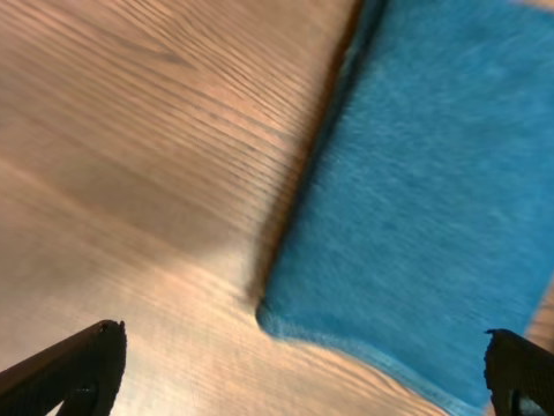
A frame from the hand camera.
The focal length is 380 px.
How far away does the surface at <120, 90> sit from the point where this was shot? 10.9 inches
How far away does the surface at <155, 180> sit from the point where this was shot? 11.2 inches
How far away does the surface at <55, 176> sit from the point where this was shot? 10.8 inches
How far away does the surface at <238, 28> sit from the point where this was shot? 11.3 inches
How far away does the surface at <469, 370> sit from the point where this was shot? 11.0 inches
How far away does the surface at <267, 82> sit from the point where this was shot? 11.5 inches
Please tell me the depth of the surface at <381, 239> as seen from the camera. 10.1 inches
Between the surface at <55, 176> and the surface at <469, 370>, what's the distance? 13.3 inches
